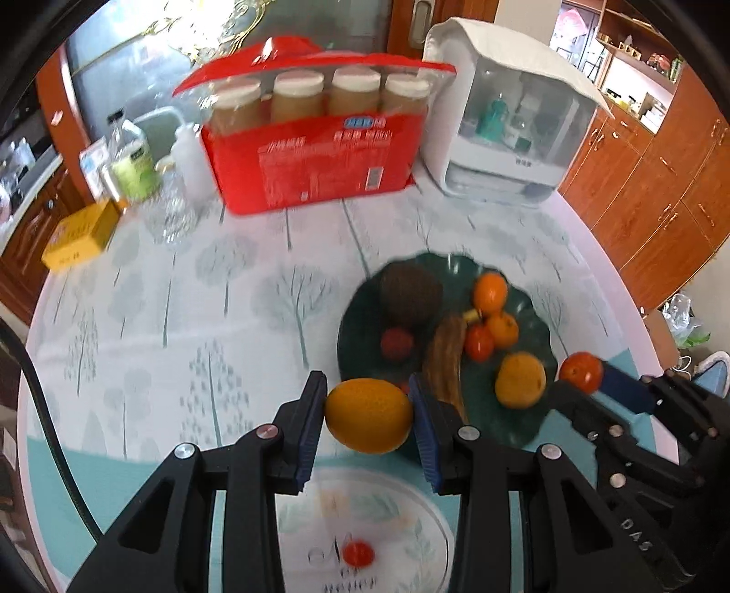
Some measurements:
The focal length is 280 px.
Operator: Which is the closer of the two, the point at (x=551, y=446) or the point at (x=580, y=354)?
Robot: That would be the point at (x=551, y=446).
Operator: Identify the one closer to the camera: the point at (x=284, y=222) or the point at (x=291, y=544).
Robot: Going with the point at (x=291, y=544).
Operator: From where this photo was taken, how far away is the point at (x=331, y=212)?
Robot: Around 0.377 meters.
